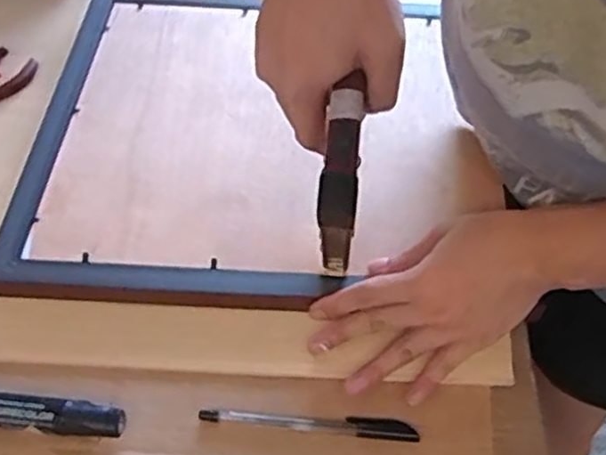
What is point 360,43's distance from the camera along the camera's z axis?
1.292 feet

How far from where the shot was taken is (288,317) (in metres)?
0.511

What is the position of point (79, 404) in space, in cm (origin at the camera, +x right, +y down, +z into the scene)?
(-14.1, 11.4, 44.4)

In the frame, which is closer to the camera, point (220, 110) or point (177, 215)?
point (177, 215)

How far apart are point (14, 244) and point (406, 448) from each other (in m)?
0.315

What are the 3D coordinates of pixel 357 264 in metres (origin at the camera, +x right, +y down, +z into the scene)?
(0.040, 0.028, 0.500)

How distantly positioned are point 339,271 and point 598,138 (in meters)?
0.196

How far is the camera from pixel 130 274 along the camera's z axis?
0.509 meters

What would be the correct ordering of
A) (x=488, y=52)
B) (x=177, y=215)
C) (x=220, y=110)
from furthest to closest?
(x=220, y=110) → (x=177, y=215) → (x=488, y=52)

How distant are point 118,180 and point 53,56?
0.193 m

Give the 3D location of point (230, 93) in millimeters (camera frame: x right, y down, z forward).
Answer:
(-59, -110, 616)

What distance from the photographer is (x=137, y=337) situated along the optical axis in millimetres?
508

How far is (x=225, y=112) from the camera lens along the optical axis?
60.2 centimetres

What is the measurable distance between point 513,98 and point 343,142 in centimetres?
9.9

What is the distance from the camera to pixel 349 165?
39.7 centimetres

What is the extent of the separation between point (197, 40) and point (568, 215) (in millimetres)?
390

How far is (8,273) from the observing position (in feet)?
1.678

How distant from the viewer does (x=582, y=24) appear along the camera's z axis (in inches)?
12.94

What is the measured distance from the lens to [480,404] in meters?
0.451

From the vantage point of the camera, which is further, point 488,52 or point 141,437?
point 141,437

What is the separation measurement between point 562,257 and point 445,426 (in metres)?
0.133

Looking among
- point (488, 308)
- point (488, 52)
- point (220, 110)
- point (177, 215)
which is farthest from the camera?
point (220, 110)
